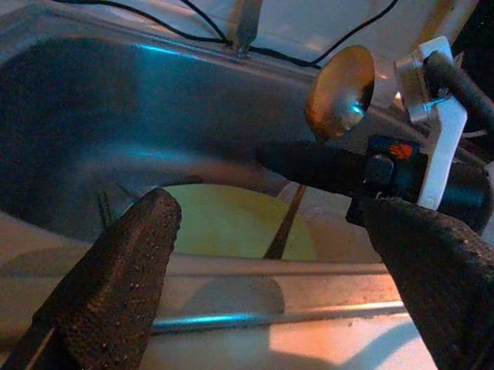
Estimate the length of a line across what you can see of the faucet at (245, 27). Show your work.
True size ≈ 2.8 cm
Edges: (238, 26), (257, 30)
Size in the image = √((257 - 238)² + (30 - 26)²) = 19 px
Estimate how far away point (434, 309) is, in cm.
7.0
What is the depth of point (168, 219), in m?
0.094
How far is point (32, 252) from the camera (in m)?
0.110
